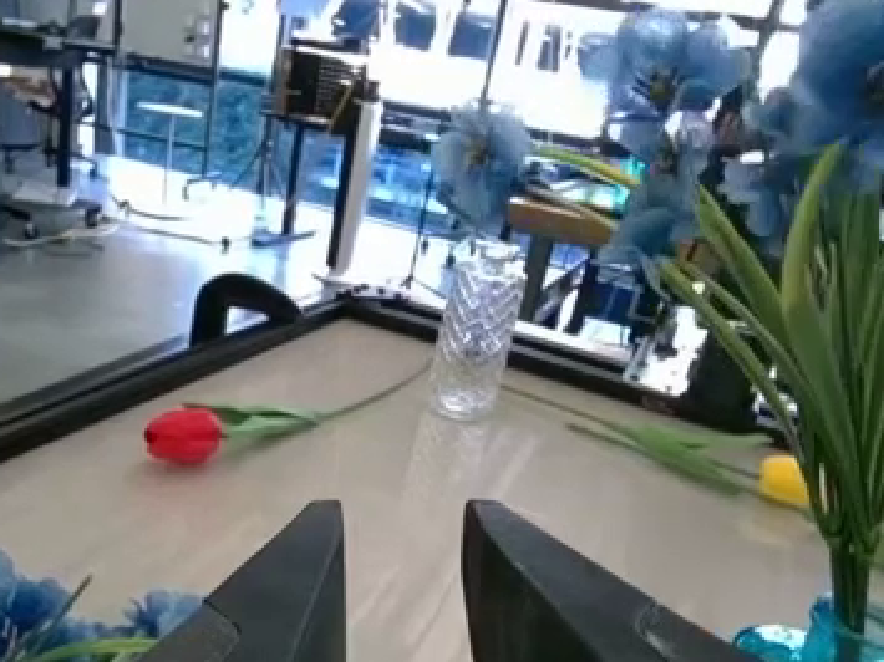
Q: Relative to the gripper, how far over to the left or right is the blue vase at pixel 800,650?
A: Just about 145 millimeters right.
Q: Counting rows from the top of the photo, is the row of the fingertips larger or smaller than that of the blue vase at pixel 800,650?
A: The row number is smaller for the fingertips.
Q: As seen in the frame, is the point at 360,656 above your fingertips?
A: No.
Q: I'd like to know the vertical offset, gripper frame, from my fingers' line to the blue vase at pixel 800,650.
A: 113 millimeters down in the tool frame.
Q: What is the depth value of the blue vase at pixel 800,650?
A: The depth is 265 millimeters.
